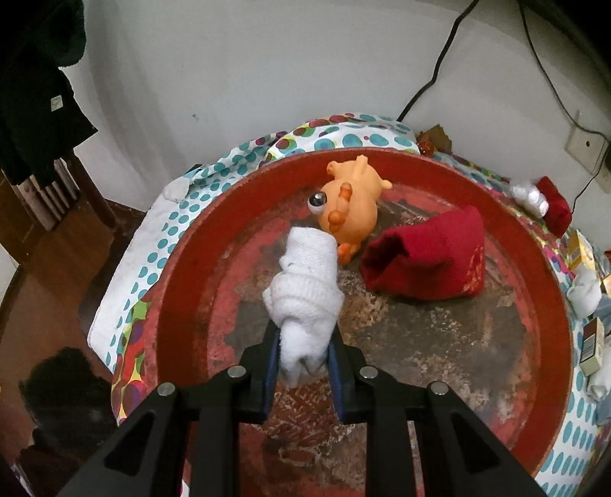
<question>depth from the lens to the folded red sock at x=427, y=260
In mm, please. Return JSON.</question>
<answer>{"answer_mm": 115}</answer>
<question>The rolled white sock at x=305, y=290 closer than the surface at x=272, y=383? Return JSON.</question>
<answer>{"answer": false}</answer>
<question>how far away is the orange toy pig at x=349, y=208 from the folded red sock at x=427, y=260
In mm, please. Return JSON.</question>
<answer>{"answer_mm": 61}</answer>
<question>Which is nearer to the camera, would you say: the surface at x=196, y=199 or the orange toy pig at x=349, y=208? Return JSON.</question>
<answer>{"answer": "orange toy pig at x=349, y=208"}</answer>
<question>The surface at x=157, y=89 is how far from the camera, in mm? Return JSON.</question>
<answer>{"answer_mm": 393}</answer>
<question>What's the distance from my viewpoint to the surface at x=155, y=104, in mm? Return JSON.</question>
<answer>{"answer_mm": 440}</answer>
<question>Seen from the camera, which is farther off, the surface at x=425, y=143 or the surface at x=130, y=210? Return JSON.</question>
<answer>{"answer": "surface at x=130, y=210"}</answer>
